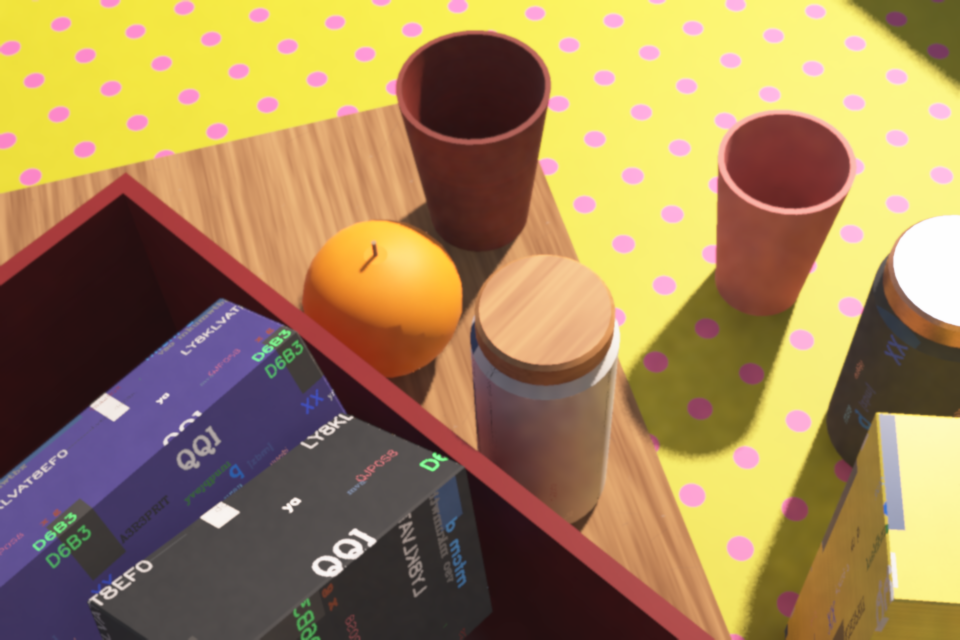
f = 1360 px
Which one is more distant from the lens: the jar at (546, 378) or the cup at (475, 106)?
The cup.
Give me the range from the camera to the surface at (277, 396).
20 inches.
How far away does the surface at (343, 559) sit from the point where this was shot?
18 inches.
The surface at (724, 339): how much farther than the surface at (212, 417)?
9 inches.
what depth is the surface at (419, 130) at
27 inches.
Checking: how far is the surface at (402, 547) from my camera right now?
19 inches.
Work out how far the surface at (770, 192) is from the camera's viewpoint.
28 inches.
